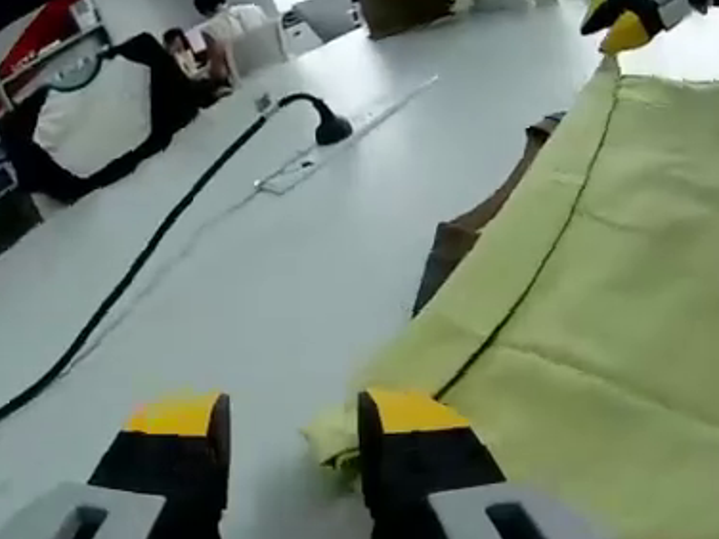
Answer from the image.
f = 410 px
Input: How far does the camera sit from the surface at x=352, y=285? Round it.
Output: 21 centimetres
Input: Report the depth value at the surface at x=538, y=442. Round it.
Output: 11 centimetres
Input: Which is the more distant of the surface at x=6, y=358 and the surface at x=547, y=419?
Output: the surface at x=6, y=358
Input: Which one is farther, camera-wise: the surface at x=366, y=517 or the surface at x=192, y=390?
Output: the surface at x=192, y=390
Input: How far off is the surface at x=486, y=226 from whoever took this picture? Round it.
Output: 20 centimetres
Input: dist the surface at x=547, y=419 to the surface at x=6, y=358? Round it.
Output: 42 centimetres
